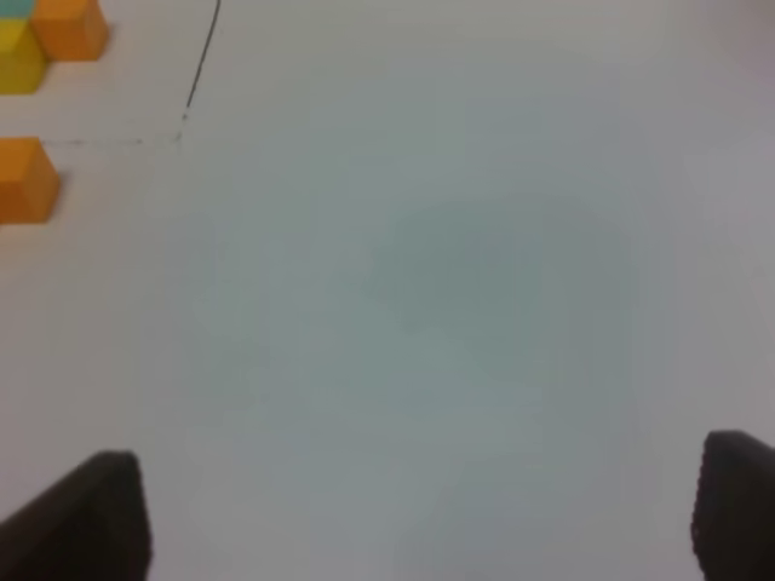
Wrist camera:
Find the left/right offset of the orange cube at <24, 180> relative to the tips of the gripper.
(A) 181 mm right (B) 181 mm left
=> (B) 181 mm left
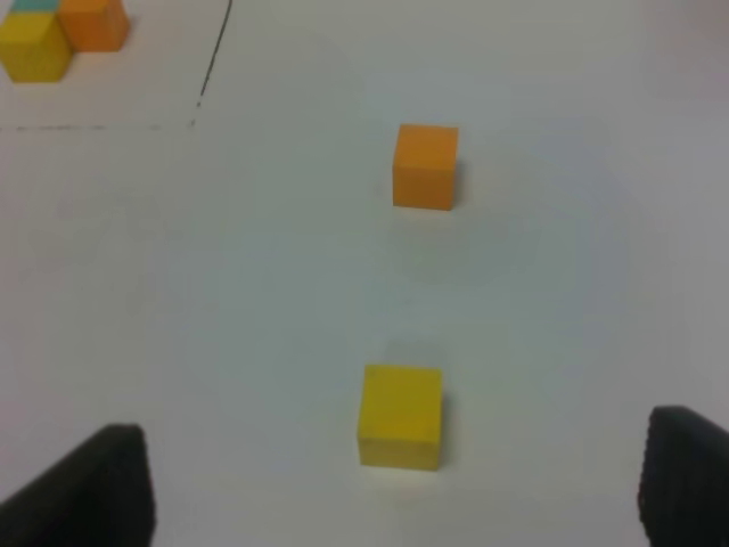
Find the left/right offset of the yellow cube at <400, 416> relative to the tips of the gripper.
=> 16 mm right
